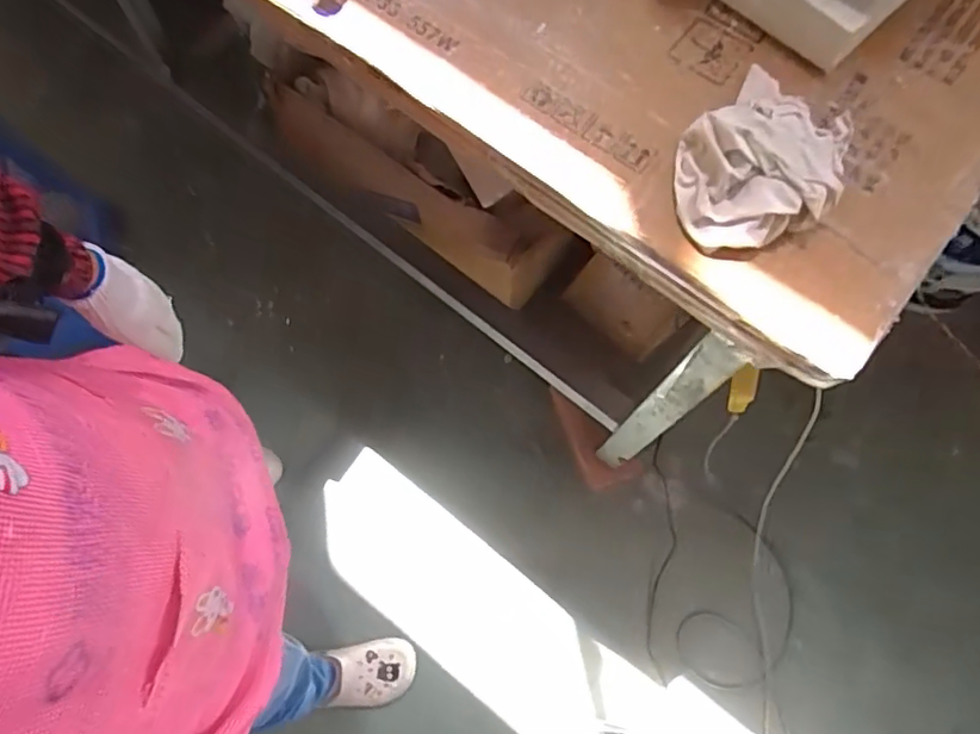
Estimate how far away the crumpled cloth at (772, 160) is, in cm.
58.5
